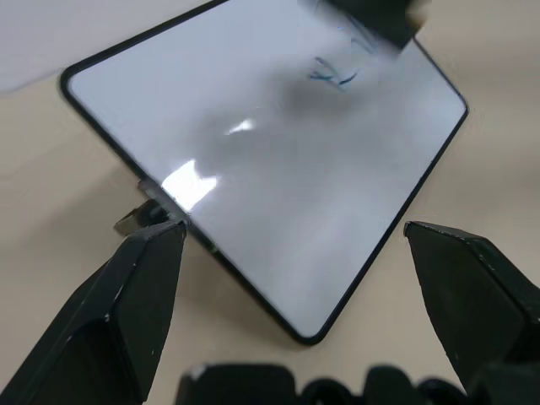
Comparing pixel 284,251 with pixel 336,104, the nearer to the camera is pixel 284,251.
The distance between the lens and pixel 418,186 is 25.7 cm.
Pixel 499,288 appears at a camera distance of 6.5 cm.
